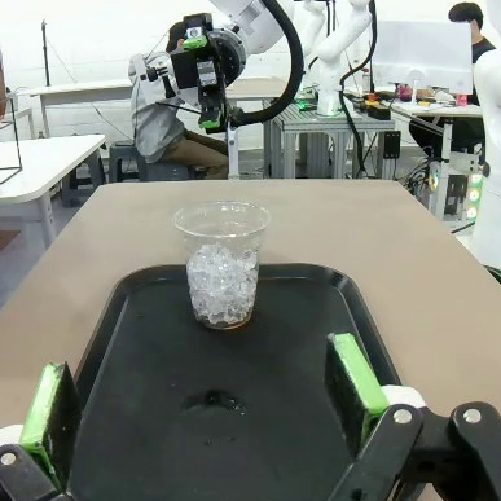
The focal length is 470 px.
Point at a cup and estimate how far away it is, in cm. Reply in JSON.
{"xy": [233, 250], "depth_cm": 40.5}
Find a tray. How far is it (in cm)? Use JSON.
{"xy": [205, 421], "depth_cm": 33.6}
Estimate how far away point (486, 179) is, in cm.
70.2
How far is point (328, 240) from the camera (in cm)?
62.8
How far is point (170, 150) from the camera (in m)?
2.435
